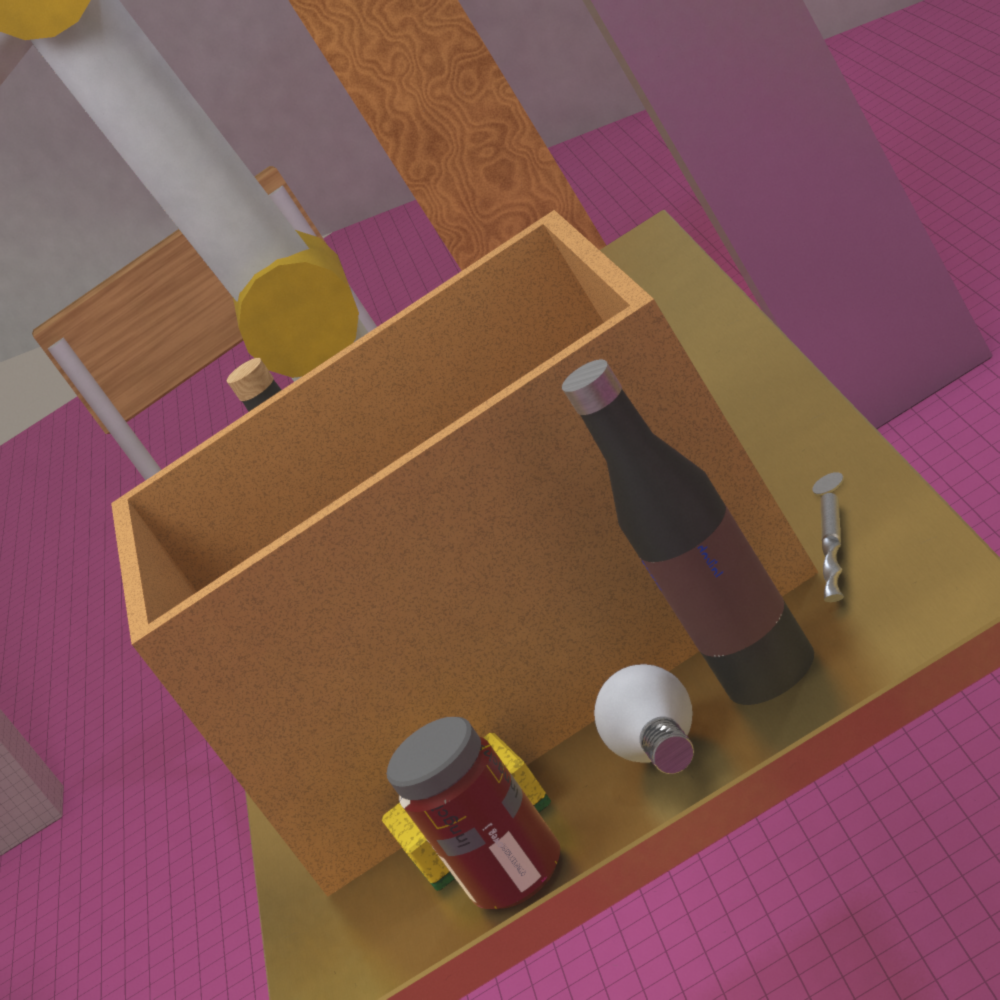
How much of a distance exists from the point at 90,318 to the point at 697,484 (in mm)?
1992

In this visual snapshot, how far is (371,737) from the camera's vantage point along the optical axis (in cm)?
139.3

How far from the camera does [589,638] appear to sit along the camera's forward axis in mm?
1402

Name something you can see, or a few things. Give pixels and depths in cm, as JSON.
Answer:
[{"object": "coin", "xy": [828, 484], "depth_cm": 150.4}]

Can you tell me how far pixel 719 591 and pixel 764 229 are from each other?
6.681 ft

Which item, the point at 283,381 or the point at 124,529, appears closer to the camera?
the point at 124,529

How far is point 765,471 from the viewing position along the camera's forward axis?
1574mm

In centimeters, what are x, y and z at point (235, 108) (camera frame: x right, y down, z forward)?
(-70.3, -104.1, 585.8)

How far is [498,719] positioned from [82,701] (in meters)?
2.972

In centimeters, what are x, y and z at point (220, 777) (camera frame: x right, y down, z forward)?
(-46.5, 46.2, 366.8)

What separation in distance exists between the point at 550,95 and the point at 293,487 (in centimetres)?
400.0

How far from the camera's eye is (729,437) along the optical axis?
1.377 meters

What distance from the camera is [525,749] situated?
141.9cm

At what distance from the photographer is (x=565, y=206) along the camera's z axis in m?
3.663

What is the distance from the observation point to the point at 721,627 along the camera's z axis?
1308 mm

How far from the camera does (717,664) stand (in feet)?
4.363

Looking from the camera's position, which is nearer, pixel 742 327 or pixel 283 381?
pixel 742 327

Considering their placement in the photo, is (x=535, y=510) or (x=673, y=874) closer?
(x=535, y=510)
